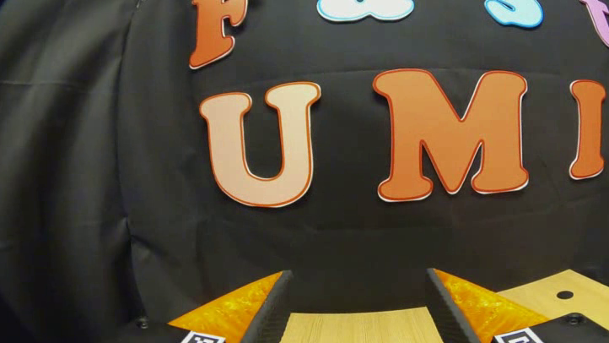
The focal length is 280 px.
Operator: What's the length of the vector from the surface at (573, 199) to the surface at (337, 309)? Round it. Spell it out.
Robot: Seventy-four centimetres.
Operator: If you stretched a string from the surface at (455, 5) straight to the surface at (345, 177), how long would it be? Round it. Spell it out.
Robot: Fifty-four centimetres.
Operator: the depth at the surface at (337, 309)? Round it. Spell it out.
Robot: Sixty-six centimetres.
Operator: Length of the straight line joining the surface at (471, 36) and the surface at (290, 89)? Round it. Spell it out.
Robot: Forty-four centimetres.
